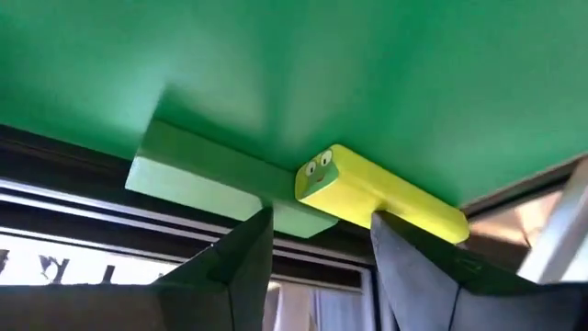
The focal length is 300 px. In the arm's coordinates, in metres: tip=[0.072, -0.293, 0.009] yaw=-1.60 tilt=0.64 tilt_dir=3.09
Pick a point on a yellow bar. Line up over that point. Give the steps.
Yellow bar: at (378, 194)
Spot straight below the gripper: (323, 213)
Gap right in the picture ~ 0.019 m
Gap up in the picture ~ 0.013 m
Picture right, in the arm's axes = (cos(yaw), sin(yaw)) = (cos(-1.60), sin(-1.60)) = (-0.029, -1.000)
Picture up, in the arm's axes = (-sin(yaw), cos(yaw)) = (1.000, -0.029)
Move = gap right * picture right + gap up * picture up = 0.019 * (-0.029, -1.000) + 0.013 * (1.000, -0.029) = (0.012, -0.019) m
Goal = tip + move = (0.072, -0.293) + (0.012, -0.019) = (0.084, -0.312) m
Distance to move = sqrt(0.012**2 + (-0.019)**2) = 0.022 m
Lined up to begin with (within 0.02 m)? 0.022 >= 0.02, so no
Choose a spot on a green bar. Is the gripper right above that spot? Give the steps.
Green bar: at (221, 182)
Spot straight below the gripper: (323, 213)
Gap right in the picture ~ -0.035 m
Gap up in the picture ~ 0.019 m
Picture right, in the arm's axes = (cos(yaw), sin(yaw)) = (cos(-1.60), sin(-1.60)) = (-0.029, -1.000)
Picture up, in the arm's axes = (-sin(yaw), cos(yaw)) = (1.000, -0.029)
Move = gap right * picture right + gap up * picture up = -0.035 * (-0.029, -1.000) + 0.019 * (1.000, -0.029) = (0.020, 0.034) m
Goal = tip + move = (0.072, -0.293) + (0.020, 0.034) = (0.092, -0.259) m
Distance to move = sqrt(0.020**2 + 0.034**2) = 0.039 m
Lined up (within 0.02 m)? 0.039 >= 0.02, so no
